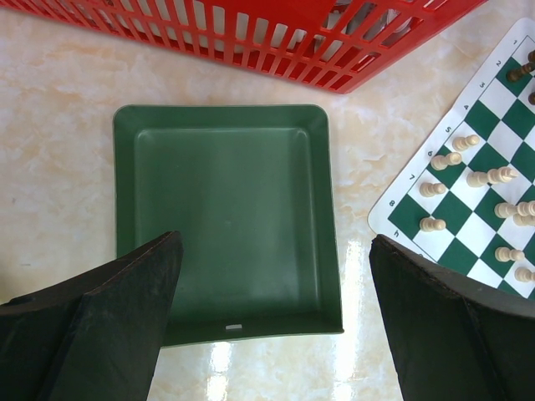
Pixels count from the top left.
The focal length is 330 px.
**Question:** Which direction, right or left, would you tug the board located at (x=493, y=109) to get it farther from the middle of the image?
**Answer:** right

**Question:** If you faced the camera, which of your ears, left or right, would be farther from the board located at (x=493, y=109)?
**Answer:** right

